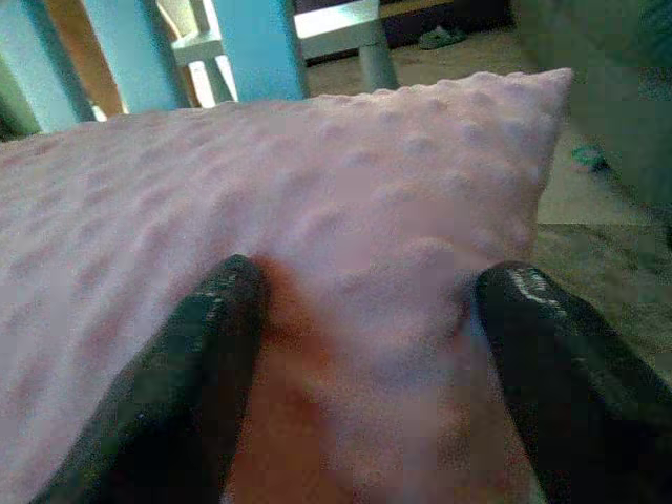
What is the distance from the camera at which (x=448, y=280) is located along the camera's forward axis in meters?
0.10

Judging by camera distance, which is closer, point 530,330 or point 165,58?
point 530,330

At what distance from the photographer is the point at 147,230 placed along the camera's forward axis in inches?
4.73

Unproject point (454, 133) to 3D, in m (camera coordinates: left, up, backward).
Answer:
(-0.039, 0.038, -0.140)

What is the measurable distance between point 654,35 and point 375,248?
0.46 metres

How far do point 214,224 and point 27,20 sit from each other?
278mm

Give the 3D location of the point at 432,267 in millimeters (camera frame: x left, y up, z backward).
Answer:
(-23, -4, -100)

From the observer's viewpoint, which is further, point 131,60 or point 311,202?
point 131,60

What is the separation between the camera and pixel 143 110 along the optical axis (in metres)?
0.28

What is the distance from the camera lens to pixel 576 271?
0.57 metres

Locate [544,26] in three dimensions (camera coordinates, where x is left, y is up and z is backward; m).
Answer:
(-0.387, 0.410, -0.785)

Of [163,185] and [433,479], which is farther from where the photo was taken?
[163,185]

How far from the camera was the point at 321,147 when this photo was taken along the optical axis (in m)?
0.14

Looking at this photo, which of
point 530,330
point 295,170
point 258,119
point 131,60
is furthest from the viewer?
point 131,60

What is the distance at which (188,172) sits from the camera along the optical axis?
0.475 ft

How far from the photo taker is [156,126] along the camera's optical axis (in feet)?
0.68

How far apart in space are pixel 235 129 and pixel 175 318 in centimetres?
11.5

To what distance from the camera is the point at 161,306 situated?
104 mm

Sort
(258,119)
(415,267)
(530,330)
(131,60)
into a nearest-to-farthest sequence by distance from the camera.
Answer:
(530,330) → (415,267) → (258,119) → (131,60)

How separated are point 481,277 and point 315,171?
57 mm

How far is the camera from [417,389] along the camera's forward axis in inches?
3.41

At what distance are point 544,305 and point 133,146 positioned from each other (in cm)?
17.4
